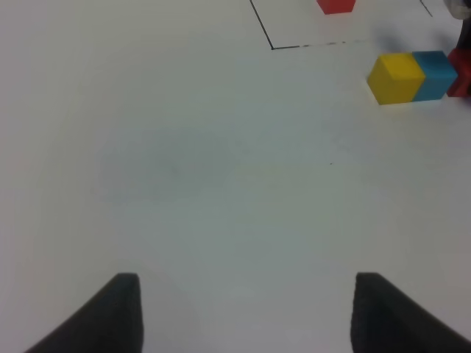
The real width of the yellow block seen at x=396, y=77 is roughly 2.3 inches.
